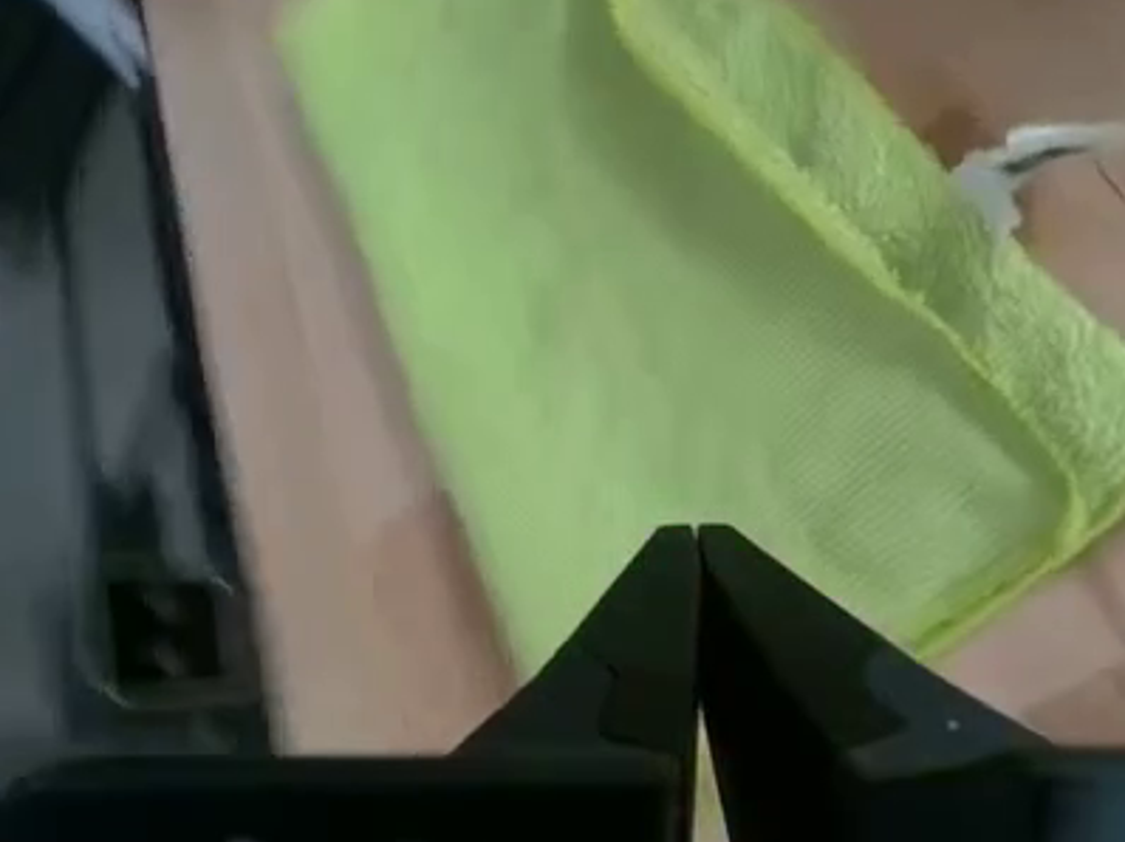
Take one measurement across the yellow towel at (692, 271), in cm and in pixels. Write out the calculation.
Real size ≈ 15.2 cm
Opposite edges: (438, 464), (891, 122)
Apparent size = √((891 − 438)² + (464 − 122)²) = 568 px
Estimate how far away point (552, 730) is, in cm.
6.0
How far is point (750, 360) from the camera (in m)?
0.216
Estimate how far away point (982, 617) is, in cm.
17.5
